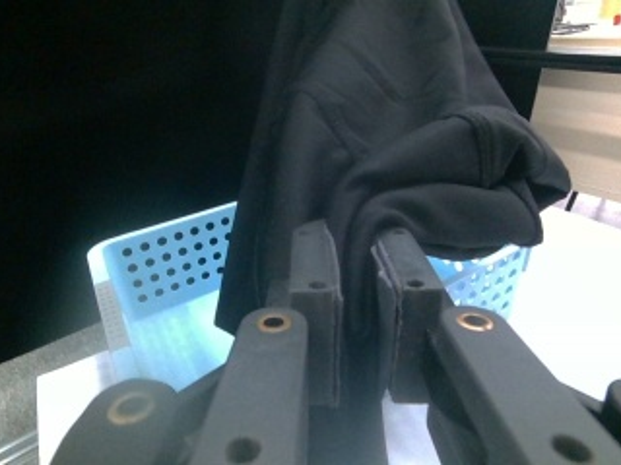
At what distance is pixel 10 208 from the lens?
853 mm

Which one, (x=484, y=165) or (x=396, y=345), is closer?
(x=396, y=345)

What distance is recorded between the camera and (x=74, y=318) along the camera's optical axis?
1058 millimetres

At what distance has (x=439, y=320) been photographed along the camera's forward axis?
0.072 meters

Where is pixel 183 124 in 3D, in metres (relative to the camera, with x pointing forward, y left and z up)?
(0.940, 0.284, 0.241)

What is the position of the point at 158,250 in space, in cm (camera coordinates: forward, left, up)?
(37.8, 13.7, -1.7)

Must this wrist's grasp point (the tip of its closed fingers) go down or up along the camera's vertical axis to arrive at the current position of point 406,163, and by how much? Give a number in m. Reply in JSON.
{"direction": "up", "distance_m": 0.026}

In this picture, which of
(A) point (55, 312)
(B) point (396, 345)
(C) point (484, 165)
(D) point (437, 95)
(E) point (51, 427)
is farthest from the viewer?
(A) point (55, 312)

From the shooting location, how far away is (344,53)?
0.163m

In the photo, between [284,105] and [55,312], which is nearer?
[284,105]

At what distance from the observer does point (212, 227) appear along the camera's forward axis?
39.5cm

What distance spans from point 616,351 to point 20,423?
4.176ft

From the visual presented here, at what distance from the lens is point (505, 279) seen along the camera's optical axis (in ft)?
0.998

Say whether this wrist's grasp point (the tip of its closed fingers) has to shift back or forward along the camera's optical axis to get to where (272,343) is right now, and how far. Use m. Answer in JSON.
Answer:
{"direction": "back", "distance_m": 0.047}

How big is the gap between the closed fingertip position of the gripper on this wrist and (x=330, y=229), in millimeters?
9

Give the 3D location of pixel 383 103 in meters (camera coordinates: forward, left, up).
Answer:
(0.158, -0.027, 0.049)

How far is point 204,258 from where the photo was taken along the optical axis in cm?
40.5

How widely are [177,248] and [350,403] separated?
319mm

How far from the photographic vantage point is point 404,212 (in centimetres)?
11.8

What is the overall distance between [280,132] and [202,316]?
26.6cm

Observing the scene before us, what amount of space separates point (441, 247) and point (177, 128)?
2.973ft

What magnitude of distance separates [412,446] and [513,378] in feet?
0.772

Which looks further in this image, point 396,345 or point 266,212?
point 266,212

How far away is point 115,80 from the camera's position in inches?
33.03

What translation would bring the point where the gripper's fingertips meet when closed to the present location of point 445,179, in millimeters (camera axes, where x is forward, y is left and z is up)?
(16, -33, 23)

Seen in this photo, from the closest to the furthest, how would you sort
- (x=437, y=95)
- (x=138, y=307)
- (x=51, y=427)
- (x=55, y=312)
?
1. (x=437, y=95)
2. (x=51, y=427)
3. (x=138, y=307)
4. (x=55, y=312)

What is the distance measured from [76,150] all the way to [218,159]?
302mm
